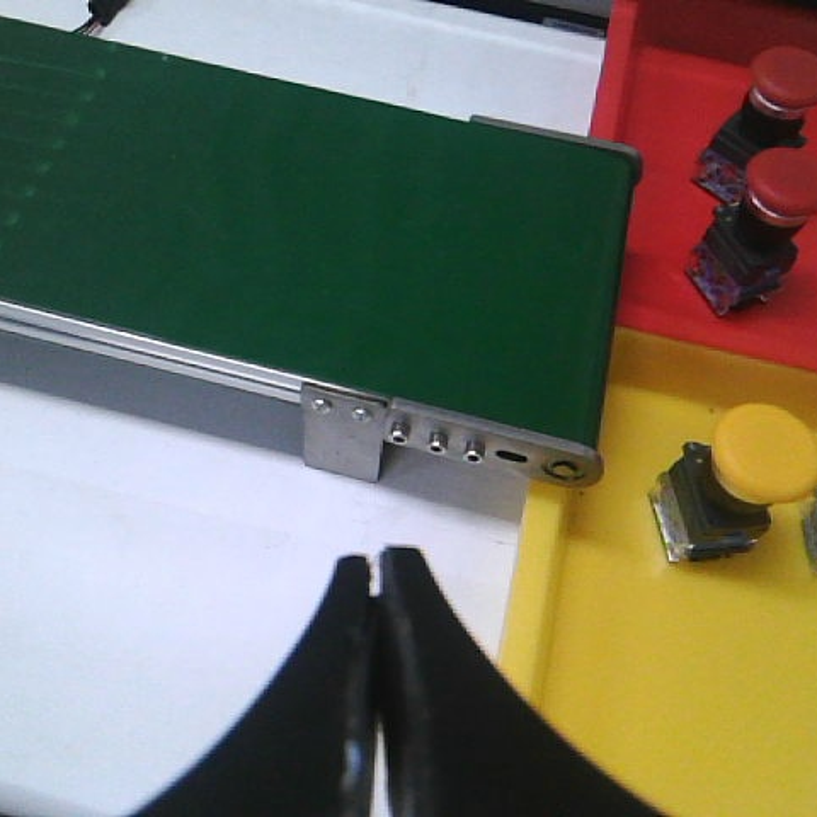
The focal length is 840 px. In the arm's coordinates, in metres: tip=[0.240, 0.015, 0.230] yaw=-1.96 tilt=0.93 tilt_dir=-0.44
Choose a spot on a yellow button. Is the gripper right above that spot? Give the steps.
Yellow button: at (766, 458)
Going straight down, the gripper lands at: (359, 809)
Gap right in the picture ≈ 0.139 m
Gap up in the picture ≈ 0.100 m
Picture right, in the arm's axes = (cos(yaw), sin(yaw)) = (cos(-1.96), sin(-1.96)) = (-0.379, -0.925)
Picture up, in the arm's axes = (-sin(yaw), cos(yaw)) = (0.925, -0.379)
Move = gap right × picture right + gap up × picture up = 0.139 × (-0.379, -0.925) + 0.100 × (0.925, -0.379) = (0.040, -0.166) m
New position = tip + move = (0.240, 0.015) + (0.040, -0.166) = (0.280, -0.151) m
Distance to move = √(0.040² + (-0.166)²) = 0.171 m
Lined up (within 0.02 m)? 0.171 ≥ 0.02, so no
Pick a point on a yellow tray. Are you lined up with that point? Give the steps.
Yellow tray: at (748, 685)
Going straight down, the gripper lands at: (359, 809)
Gap right in the picture ≈ 0.149 m
Gap up in the picture ≈ 0.043 m
Picture right, in the arm's axes = (cos(yaw), sin(yaw)) = (cos(-1.96), sin(-1.96)) = (-0.379, -0.925)
Picture up, in the arm's axes = (-sin(yaw), cos(yaw)) = (0.925, -0.379)
Move = gap right × picture right + gap up × picture up = 0.149 × (-0.379, -0.925) + 0.043 × (0.925, -0.379) = (-0.017, -0.154) m
New position = tip + move = (0.240, 0.015) + (-0.017, -0.154) = (0.223, -0.139) m
Distance to move = √((-0.017)² + (-0.154)²) = 0.155 m
Lined up (within 0.02 m)? 0.155 ≥ 0.02, so no
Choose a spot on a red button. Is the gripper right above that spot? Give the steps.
Red button: at (794, 80)
Going straight down, the gripper lands at: (359, 809)
Gap right in the picture ≈ 0.201 m
Gap up in the picture ≈ 0.296 m
Picture right, in the arm's axes = (cos(yaw), sin(yaw)) = (cos(-1.96), sin(-1.96)) = (-0.379, -0.925)
Picture up, in the arm's axes = (-sin(yaw), cos(yaw)) = (0.925, -0.379)
Move = gap right × picture right + gap up × picture up = 0.201 × (-0.379, -0.925) + 0.296 × (0.925, -0.379) = (0.198, -0.298) m
New position = tip + move = (0.240, 0.015) + (0.198, -0.298) = (0.438, -0.283) m
Distance to move = √(0.198² + (-0.298)²) = 0.358 m
Lined up (within 0.02 m)? 0.358 ≥ 0.02, so no
